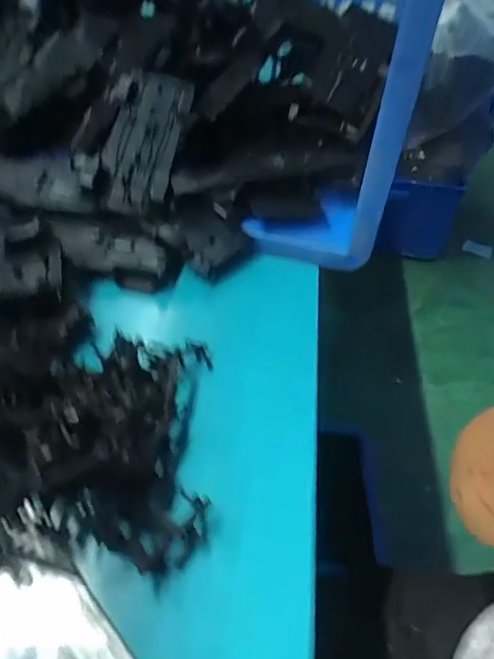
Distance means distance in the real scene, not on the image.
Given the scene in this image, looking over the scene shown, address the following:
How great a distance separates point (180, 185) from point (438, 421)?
1109mm

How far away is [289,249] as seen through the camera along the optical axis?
1.508 ft

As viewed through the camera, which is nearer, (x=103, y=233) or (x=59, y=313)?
(x=59, y=313)

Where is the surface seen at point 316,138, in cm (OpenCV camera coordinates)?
(8.3, -22.6, 55.6)

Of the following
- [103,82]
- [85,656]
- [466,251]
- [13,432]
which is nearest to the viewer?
[85,656]

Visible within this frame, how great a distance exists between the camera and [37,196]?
1.540ft

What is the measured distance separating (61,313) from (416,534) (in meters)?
1.057

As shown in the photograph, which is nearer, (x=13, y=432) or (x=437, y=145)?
(x=13, y=432)

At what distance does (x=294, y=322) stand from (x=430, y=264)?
1483 mm

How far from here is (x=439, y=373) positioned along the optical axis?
1.386 m

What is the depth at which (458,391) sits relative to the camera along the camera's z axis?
132.3 cm

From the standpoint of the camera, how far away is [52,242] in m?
0.390

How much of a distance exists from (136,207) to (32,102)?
22.4cm

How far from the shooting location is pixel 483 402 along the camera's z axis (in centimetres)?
131.8

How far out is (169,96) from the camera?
0.516m

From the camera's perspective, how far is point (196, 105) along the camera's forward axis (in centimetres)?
62.6

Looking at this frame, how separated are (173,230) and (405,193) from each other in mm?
1340

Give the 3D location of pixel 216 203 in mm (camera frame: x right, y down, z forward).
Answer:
(-29, -121, 451)

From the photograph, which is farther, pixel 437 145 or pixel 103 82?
pixel 437 145

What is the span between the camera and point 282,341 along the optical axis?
0.442 meters

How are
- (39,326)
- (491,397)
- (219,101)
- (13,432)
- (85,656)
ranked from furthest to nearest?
(491,397) > (219,101) > (39,326) > (13,432) > (85,656)

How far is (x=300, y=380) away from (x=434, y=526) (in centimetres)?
89.0

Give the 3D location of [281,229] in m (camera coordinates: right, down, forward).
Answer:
(0.034, -0.098, 0.460)
